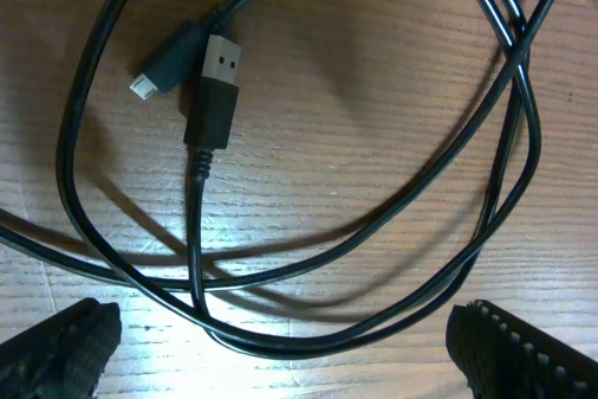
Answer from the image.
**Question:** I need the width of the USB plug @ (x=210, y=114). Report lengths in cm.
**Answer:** 1.3 cm.

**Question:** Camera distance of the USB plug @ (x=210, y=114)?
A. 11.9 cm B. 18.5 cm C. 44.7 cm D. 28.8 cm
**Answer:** A

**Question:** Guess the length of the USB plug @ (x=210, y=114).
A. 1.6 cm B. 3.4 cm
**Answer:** B

